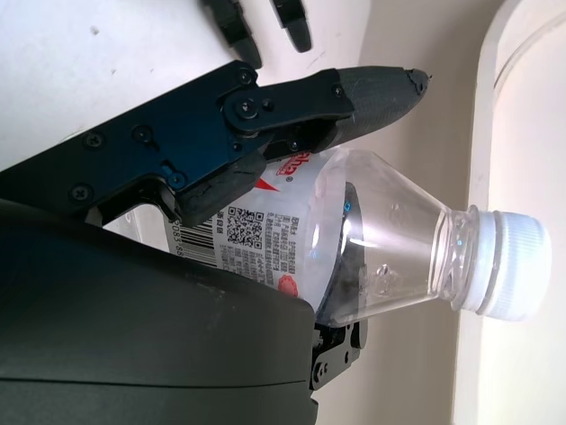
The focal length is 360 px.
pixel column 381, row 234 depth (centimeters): 10.1
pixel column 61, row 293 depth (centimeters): 5.1
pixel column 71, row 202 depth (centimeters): 6.8
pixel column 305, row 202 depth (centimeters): 9.6
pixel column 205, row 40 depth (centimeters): 34.6
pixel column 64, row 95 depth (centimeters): 23.4
